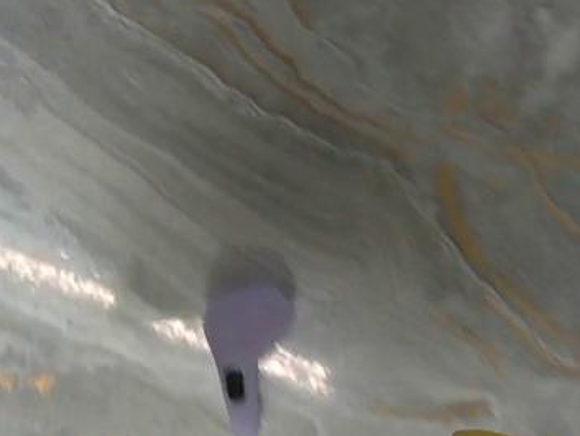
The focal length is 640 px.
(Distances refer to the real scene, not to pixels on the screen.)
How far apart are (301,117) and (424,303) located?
42mm

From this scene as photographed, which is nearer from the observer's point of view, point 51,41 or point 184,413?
point 51,41

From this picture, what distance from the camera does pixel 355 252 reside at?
118mm

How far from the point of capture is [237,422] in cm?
12.2

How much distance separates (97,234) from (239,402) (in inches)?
1.55

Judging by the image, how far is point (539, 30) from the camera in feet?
0.35

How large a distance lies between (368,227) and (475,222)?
0.02 meters

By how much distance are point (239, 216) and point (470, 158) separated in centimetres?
4.2

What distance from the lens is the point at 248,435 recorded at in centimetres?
12.7

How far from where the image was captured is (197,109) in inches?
4.30

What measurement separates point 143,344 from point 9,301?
1.04 inches

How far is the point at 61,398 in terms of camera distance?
0.415 ft

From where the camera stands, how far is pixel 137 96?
109 mm

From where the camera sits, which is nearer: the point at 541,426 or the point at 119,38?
the point at 119,38

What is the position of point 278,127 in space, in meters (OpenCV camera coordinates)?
(-0.002, -0.016, 0.111)

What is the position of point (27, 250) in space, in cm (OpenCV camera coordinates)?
(-4.8, 0.6, 11.7)

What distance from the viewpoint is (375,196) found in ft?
0.38

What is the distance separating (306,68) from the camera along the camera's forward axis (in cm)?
10.7

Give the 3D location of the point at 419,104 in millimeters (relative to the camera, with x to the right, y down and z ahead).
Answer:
(22, -19, 110)

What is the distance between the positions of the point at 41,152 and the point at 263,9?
0.04 meters
